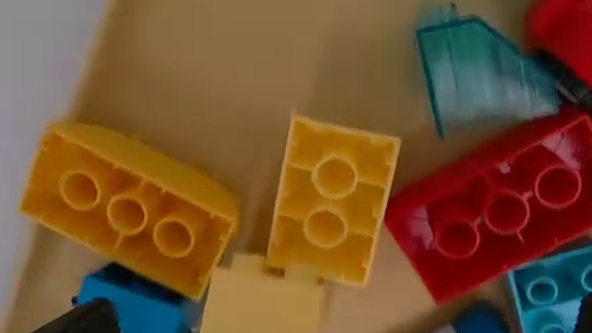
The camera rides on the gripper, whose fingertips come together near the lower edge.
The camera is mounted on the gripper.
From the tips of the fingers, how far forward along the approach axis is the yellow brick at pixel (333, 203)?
Around 6.1 centimetres forward.
